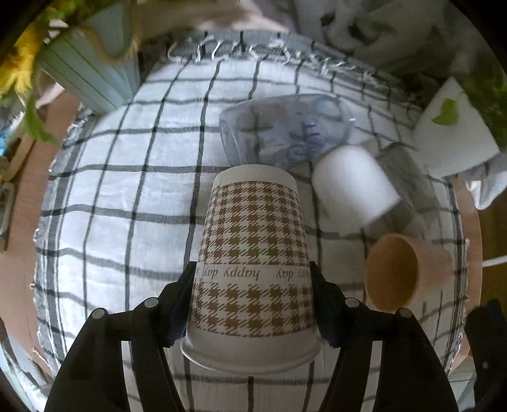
Which is closer to the camera if you compare the pink cup located at (399, 273) and the brown houndstooth paper cup located at (252, 269)? Answer in JSON.

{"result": "brown houndstooth paper cup"}

How far should the jaws open to grab the brown houndstooth paper cup located at (252, 269) in mm? Roughly is fine. Answer in JSON.

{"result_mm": 52}

